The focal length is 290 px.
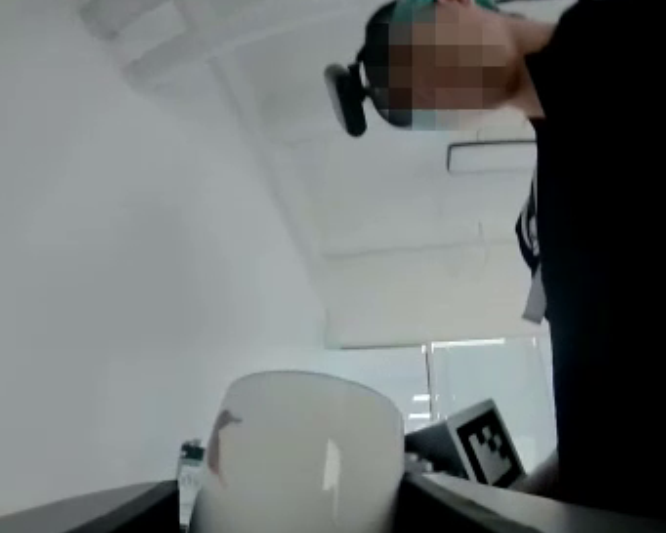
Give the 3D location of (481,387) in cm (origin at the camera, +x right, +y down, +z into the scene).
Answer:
(159.9, 120.6, 279.4)

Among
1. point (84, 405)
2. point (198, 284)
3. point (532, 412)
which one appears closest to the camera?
point (84, 405)

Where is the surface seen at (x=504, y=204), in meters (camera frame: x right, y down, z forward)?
(1.490, -0.584, 2.475)

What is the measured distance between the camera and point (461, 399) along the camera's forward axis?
2.79 m

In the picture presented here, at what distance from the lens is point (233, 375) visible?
1.05 meters

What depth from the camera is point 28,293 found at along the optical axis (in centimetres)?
38.5

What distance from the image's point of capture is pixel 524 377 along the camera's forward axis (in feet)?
8.99

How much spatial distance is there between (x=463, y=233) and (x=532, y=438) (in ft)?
7.54

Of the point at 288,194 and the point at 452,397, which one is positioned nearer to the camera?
the point at 288,194

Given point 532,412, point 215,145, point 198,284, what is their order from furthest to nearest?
point 532,412, point 215,145, point 198,284

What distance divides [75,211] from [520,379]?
143.08 inches

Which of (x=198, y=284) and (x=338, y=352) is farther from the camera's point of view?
(x=338, y=352)

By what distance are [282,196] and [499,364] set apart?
269.4cm

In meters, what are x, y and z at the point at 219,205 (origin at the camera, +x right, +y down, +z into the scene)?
(-0.454, -0.260, 1.163)

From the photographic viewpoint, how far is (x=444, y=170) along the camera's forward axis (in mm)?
2321

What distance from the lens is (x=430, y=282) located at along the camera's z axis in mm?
2970

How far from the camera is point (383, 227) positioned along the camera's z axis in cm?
284.1

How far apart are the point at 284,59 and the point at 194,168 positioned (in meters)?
1.24

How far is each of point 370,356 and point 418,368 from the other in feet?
1.73

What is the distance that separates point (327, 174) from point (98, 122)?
194.5 centimetres

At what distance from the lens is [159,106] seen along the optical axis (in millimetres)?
846

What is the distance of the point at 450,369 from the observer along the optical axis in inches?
113.30
